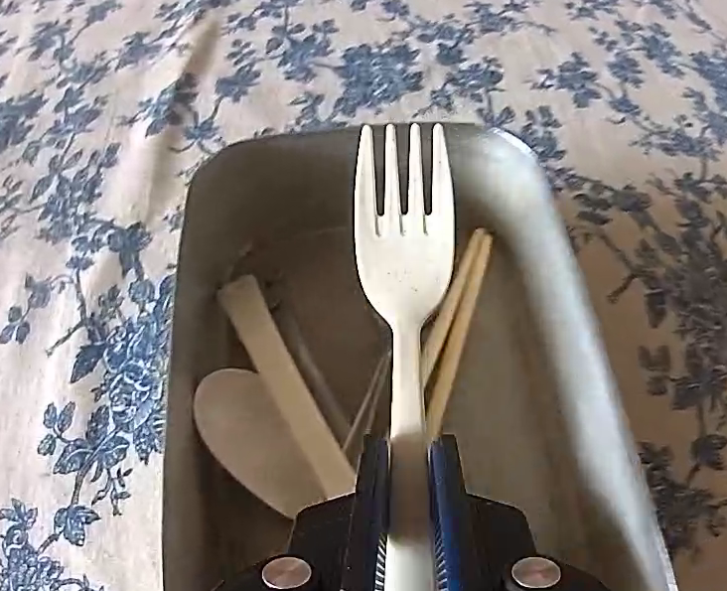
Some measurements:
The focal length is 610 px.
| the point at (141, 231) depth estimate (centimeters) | 26.3 |
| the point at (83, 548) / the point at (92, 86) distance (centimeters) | 27.1 |
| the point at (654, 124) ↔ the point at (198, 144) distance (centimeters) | 24.6 |
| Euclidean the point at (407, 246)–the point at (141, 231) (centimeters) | 14.5 |
